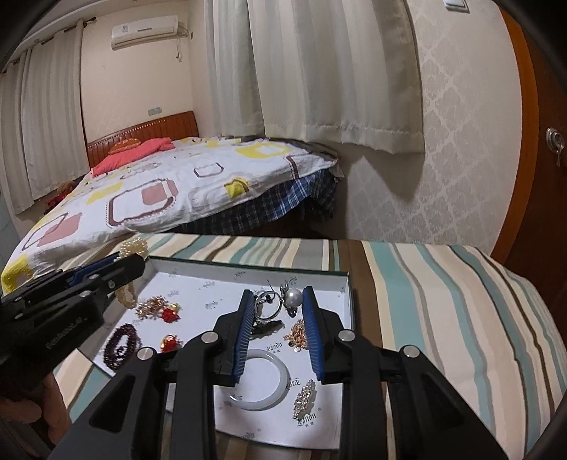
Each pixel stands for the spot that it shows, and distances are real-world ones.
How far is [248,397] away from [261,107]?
130.1cm

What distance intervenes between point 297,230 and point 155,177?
0.764 meters

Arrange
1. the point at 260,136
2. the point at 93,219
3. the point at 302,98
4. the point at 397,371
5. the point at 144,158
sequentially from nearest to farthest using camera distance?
1. the point at 397,371
2. the point at 93,219
3. the point at 302,98
4. the point at 260,136
5. the point at 144,158

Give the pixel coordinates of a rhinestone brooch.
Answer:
(305,396)

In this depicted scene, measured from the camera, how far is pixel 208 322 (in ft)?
0.846

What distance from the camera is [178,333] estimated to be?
242 mm

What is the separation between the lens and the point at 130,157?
1595mm

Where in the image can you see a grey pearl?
[294, 297]

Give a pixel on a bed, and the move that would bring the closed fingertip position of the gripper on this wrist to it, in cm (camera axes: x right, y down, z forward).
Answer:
(177, 191), offset (-33.9, -21.2, 54.6)

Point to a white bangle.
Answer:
(262, 382)

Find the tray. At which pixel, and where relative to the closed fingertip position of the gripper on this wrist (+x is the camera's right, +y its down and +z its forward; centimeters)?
[349, 301], offset (8.5, 3.2, 11.0)

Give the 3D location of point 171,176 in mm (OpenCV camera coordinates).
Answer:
(-403, -254, 737)

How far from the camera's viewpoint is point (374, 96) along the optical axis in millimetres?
518

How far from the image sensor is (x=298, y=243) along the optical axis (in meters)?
0.429

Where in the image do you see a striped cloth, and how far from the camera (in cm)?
(443,301), 23.3 cm

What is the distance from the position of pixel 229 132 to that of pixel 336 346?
1.524m

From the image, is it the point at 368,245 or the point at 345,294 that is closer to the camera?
the point at 345,294

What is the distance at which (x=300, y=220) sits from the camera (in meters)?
1.187

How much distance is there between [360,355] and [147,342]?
0.273 m

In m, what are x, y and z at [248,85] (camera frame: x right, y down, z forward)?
(-0.162, -0.908, 1.006)

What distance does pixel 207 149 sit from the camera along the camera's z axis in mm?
1212

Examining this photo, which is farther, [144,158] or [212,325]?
[144,158]

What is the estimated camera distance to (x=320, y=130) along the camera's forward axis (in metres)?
0.761
